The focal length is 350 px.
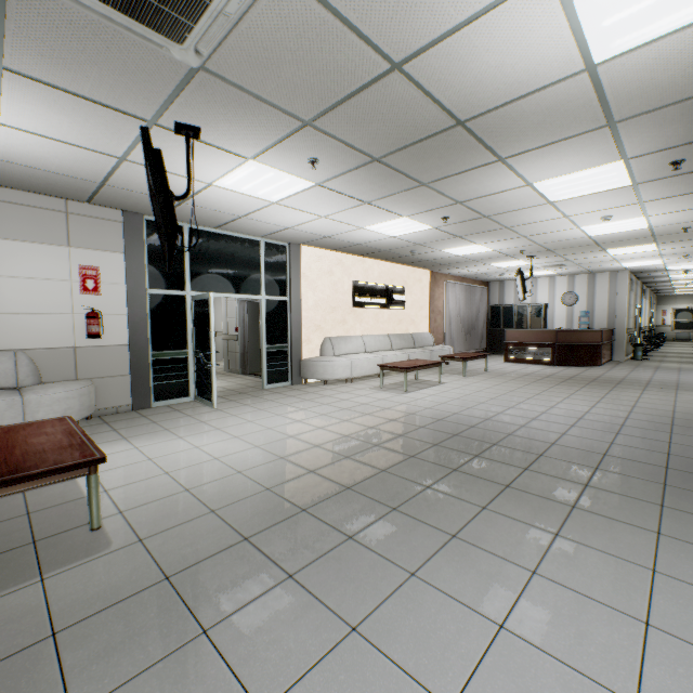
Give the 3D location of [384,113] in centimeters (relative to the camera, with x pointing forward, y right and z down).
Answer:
(304, 34, -205)

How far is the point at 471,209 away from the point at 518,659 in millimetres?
5684

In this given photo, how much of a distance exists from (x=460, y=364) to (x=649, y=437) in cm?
772

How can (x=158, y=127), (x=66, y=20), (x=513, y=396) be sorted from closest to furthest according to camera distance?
(x=66, y=20) < (x=158, y=127) < (x=513, y=396)

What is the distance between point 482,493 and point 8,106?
5181 millimetres

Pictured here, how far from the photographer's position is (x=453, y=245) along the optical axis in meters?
8.27

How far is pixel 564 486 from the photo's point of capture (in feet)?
10.1

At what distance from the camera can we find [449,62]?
245 cm

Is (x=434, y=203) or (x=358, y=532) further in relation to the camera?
(x=434, y=203)

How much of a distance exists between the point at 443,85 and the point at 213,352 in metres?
4.86

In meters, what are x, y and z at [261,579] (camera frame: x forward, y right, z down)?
(1.97, -0.48, 1.33)

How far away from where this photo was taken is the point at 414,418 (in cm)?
527

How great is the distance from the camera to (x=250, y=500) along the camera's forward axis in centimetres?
285

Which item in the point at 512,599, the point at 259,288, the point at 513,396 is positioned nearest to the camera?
the point at 512,599

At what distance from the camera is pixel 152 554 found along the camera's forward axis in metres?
2.19

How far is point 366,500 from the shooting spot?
2844 millimetres

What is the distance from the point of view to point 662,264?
1127 centimetres

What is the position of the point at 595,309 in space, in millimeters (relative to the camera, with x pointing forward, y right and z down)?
(13227, 9486, -1426)

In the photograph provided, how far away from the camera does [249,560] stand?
2.13 meters

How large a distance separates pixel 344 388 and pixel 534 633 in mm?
6214

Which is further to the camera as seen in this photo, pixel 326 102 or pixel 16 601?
pixel 326 102

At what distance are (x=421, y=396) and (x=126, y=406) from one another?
5248 mm
